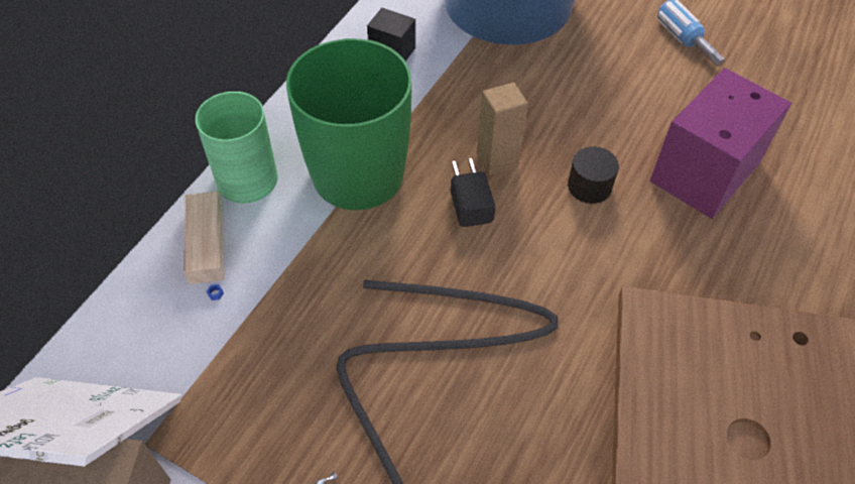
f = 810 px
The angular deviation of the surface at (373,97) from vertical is 4 degrees.
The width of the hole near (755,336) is 0.7 cm.
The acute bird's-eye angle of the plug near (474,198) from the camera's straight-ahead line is 12 degrees.
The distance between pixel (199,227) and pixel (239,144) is 6.6 cm.
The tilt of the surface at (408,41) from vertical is 0 degrees.
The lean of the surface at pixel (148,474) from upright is 0 degrees.
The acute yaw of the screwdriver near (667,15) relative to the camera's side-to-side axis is 64 degrees.
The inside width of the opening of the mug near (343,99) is 7.9 cm.
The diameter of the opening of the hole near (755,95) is 0.8 cm.
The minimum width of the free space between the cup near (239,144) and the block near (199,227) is 0.6 cm.
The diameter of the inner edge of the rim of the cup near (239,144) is 4.4 cm.
